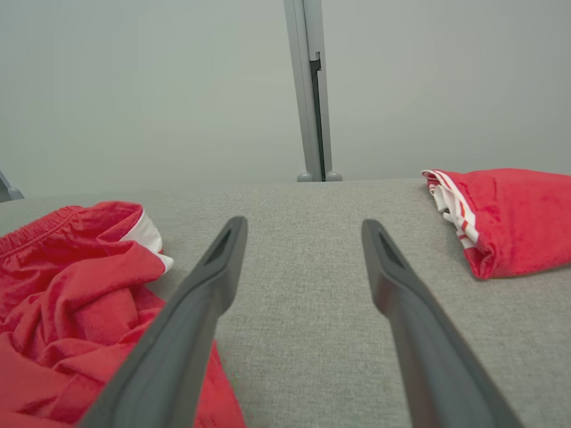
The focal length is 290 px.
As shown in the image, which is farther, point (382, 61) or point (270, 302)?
point (382, 61)

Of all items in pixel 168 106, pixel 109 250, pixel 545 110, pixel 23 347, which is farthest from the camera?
pixel 168 106

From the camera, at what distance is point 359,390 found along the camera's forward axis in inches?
6.37

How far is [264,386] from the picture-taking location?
173 millimetres

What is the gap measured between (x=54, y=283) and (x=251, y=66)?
1.740ft

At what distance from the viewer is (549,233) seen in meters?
0.212

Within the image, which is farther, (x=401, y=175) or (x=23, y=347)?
(x=401, y=175)

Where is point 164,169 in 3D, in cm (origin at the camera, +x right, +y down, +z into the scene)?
(-31.8, -12.0, 79.1)

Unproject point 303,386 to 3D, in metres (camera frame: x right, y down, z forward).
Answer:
(0.011, 0.100, 0.169)

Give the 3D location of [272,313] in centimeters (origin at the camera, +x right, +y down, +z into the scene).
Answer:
(-0.9, 7.2, 21.4)

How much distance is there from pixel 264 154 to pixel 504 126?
1.702ft

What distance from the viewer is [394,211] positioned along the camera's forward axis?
306 millimetres

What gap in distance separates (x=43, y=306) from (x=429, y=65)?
64.3 cm

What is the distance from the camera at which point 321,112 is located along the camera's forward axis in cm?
62.1

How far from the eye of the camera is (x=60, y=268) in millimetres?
253

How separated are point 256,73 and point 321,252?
48.3cm

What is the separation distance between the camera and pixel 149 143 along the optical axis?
75.7 centimetres

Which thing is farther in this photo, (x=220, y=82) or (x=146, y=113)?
(x=146, y=113)

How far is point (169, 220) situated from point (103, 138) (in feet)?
1.880

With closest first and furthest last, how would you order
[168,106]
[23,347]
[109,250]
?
[23,347], [109,250], [168,106]

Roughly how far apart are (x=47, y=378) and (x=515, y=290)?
301 millimetres

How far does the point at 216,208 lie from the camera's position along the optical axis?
36.9 centimetres

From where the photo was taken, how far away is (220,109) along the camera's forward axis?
2.179 feet
